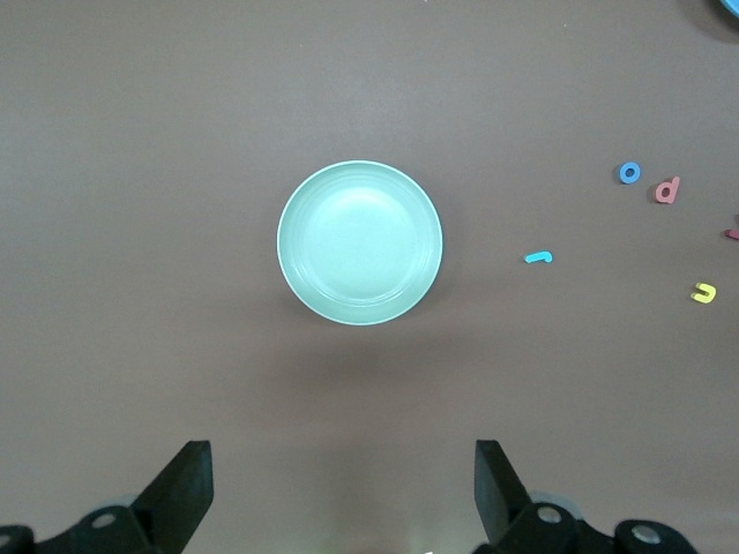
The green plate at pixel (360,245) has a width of 20 centimetres.
